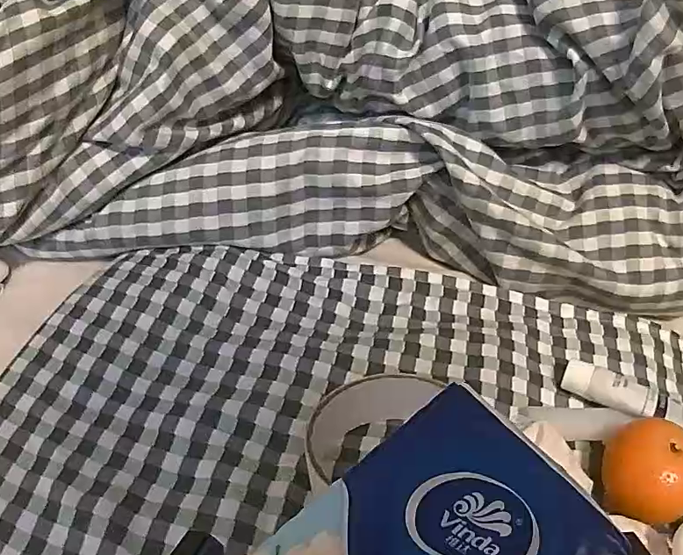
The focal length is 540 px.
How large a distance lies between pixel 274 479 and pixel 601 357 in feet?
0.708

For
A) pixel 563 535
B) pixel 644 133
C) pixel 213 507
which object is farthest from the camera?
pixel 644 133

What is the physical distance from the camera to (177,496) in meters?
0.225

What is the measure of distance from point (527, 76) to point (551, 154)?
6.6 cm

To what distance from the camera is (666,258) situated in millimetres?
329

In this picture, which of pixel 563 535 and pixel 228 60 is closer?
pixel 563 535

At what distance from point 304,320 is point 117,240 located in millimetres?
148

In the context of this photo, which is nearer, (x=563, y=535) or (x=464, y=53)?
(x=563, y=535)

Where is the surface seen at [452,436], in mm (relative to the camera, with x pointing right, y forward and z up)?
(22, 101, -31)

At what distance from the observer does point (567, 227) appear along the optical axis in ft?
1.143

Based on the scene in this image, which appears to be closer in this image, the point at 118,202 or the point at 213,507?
the point at 213,507

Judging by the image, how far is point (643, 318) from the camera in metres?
0.360

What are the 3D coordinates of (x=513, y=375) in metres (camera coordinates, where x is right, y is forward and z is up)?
(0.098, 0.296, -0.055)

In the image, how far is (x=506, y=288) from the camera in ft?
1.170

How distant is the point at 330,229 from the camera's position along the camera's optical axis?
1.223 feet

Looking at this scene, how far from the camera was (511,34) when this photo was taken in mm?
322

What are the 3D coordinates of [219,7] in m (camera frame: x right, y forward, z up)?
(-0.084, 0.324, 0.182)

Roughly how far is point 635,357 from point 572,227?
9.8 cm

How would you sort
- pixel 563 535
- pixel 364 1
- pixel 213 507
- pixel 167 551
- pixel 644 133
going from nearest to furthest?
pixel 563 535 → pixel 167 551 → pixel 213 507 → pixel 644 133 → pixel 364 1

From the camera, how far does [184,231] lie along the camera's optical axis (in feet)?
1.177

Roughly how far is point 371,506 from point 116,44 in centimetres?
34.9

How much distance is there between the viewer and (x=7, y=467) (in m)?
0.221

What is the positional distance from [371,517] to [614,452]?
0.187 metres
